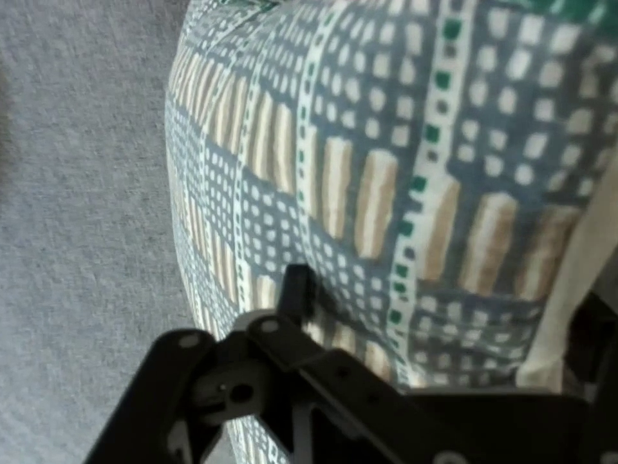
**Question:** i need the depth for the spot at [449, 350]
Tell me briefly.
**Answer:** Close to 11.7 centimeters.

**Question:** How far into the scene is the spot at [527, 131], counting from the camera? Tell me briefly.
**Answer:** 8.2 centimeters from the camera.

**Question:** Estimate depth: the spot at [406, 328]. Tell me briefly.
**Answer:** 11.8 centimeters or so.

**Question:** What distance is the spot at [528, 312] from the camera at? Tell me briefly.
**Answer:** Around 10.4 centimeters.

